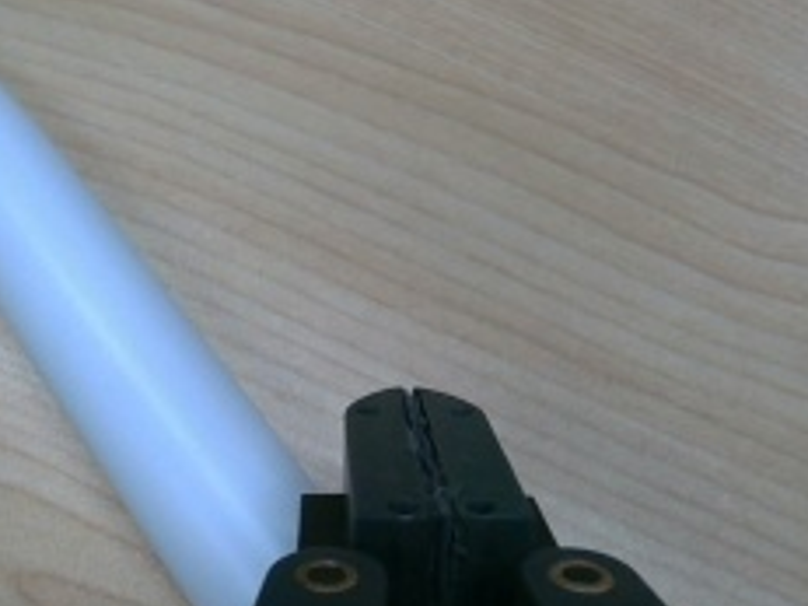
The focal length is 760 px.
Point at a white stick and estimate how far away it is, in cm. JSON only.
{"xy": [201, 464], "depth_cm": 9.8}
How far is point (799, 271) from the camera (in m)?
0.149
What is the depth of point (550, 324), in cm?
14.3
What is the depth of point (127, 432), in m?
0.122
